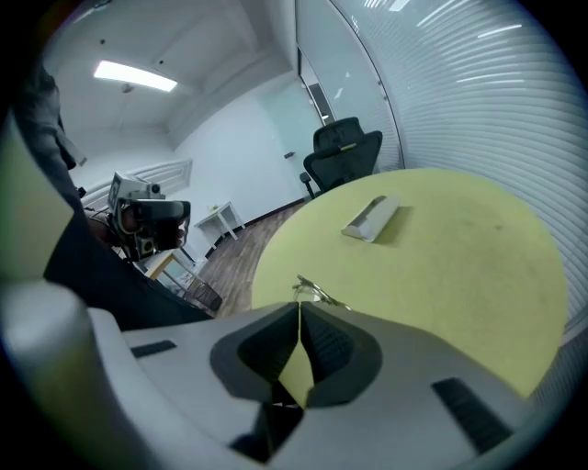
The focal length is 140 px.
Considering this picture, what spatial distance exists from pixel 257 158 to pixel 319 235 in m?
2.629

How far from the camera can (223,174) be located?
254.9 cm

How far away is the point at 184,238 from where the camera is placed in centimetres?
21.7

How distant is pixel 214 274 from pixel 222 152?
2.295 metres

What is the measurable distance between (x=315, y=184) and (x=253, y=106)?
1920mm

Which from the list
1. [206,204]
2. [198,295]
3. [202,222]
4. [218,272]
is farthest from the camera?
[206,204]

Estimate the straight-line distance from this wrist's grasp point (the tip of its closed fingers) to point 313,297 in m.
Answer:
0.146

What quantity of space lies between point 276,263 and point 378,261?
248mm

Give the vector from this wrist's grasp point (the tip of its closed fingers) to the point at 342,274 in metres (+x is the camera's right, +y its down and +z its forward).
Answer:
(0.090, 0.027, 0.143)

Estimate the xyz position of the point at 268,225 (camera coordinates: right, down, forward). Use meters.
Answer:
(-0.566, -0.129, 2.611)

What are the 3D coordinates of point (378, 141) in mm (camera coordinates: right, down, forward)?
(498, -558, 692)

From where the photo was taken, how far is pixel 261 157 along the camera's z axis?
241.9 centimetres

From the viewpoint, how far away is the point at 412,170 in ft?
1.551

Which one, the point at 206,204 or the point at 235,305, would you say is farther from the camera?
the point at 206,204

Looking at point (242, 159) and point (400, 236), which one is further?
point (242, 159)

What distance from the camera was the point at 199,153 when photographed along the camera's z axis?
2.311 metres

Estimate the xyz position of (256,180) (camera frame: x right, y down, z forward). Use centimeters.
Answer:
(-83.6, -104.5, 262.8)

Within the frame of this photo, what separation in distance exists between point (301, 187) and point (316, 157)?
202.9 centimetres

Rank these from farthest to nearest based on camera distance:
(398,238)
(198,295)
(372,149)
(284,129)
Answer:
(284,129) → (198,295) → (372,149) → (398,238)

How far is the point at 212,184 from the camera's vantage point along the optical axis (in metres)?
2.623

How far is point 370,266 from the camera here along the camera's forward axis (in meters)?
0.233

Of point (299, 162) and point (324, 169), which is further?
point (299, 162)

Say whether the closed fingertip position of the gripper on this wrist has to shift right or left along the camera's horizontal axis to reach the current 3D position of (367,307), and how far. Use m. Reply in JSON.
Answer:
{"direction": "right", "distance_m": 0.110}

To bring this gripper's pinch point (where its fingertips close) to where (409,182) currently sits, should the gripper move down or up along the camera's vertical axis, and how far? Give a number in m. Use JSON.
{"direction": "up", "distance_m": 0.233}

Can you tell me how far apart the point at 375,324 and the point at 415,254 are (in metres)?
0.221

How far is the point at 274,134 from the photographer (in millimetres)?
2218

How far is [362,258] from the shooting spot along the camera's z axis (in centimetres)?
25.8
